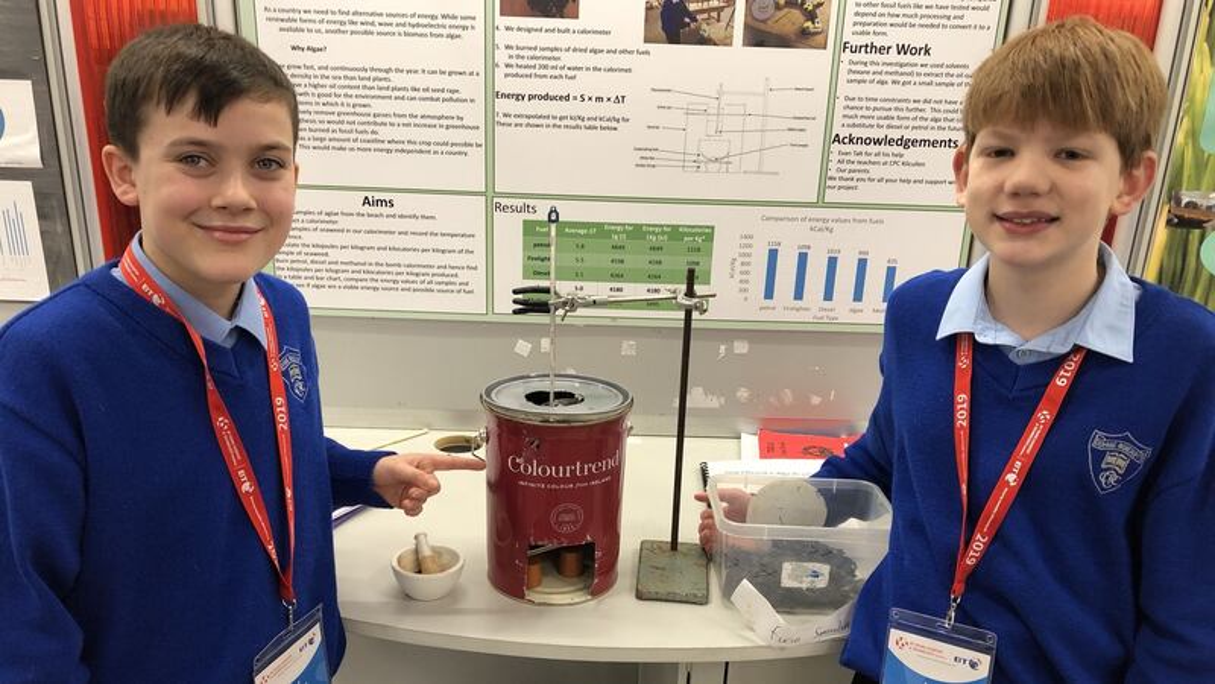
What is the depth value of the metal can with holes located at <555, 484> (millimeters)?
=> 1105 mm
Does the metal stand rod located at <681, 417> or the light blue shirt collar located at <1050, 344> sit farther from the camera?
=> the metal stand rod
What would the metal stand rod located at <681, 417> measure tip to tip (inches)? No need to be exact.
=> 14 in
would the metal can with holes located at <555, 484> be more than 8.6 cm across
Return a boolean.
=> true
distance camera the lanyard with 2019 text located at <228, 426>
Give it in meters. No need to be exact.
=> 0.97 m
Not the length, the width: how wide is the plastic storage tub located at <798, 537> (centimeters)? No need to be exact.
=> 21 cm
